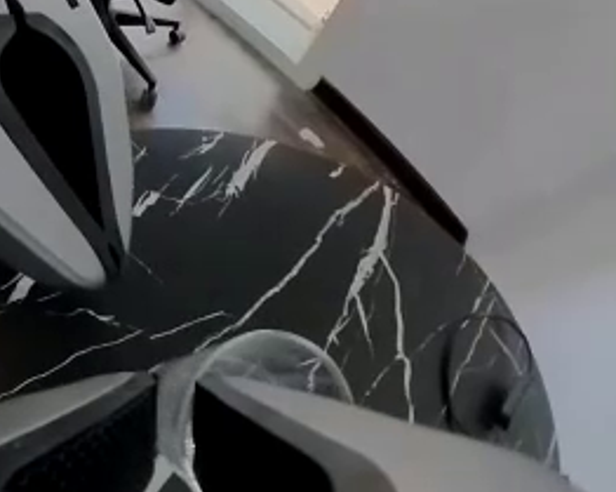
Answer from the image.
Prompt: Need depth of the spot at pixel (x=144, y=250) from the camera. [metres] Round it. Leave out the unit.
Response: 0.23

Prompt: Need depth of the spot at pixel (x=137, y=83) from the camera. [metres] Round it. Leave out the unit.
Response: 1.10

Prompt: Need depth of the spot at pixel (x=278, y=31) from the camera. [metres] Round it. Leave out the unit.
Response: 1.53

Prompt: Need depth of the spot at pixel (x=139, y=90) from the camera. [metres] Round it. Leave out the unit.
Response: 1.10

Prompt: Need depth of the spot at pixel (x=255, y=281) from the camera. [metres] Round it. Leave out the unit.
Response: 0.27

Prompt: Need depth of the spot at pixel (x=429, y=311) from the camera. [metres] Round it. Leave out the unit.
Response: 0.36

